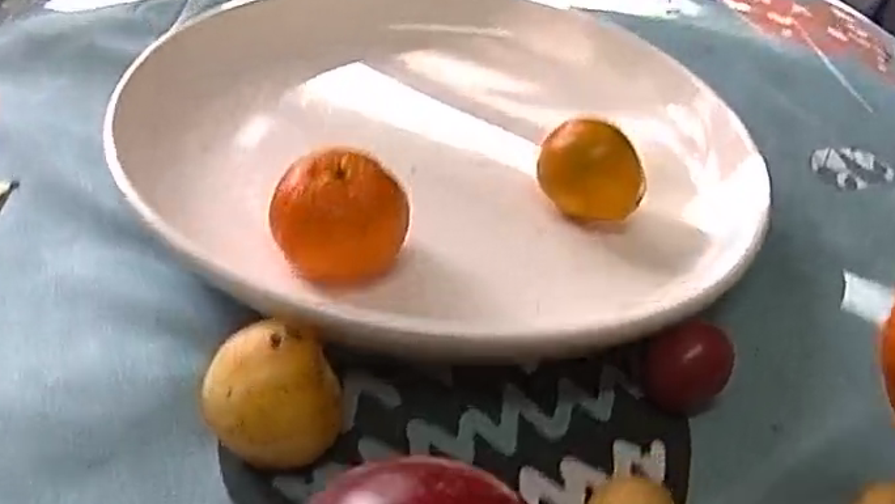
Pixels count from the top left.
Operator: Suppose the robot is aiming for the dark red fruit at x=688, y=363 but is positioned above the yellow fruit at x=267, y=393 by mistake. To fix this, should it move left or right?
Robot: right
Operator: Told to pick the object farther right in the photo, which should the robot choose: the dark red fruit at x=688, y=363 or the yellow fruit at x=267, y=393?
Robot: the dark red fruit
